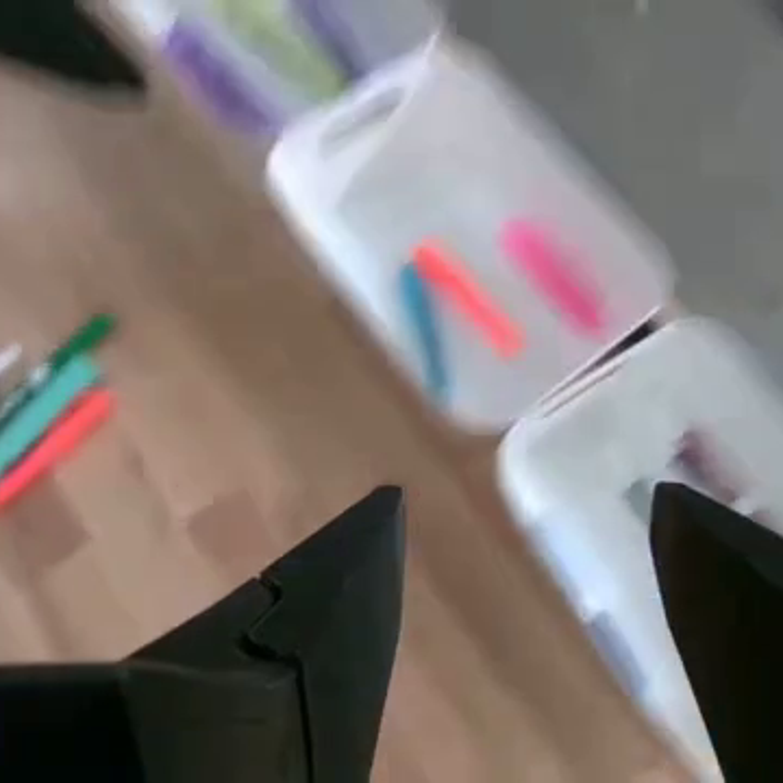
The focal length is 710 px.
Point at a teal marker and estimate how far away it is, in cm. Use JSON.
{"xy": [72, 379], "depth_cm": 39.2}
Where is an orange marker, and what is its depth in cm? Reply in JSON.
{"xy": [440, 268], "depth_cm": 43.5}
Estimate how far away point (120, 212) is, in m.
0.434
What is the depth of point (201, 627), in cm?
6.4
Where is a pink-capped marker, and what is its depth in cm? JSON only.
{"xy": [547, 262], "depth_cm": 44.4}
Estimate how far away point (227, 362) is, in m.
0.414
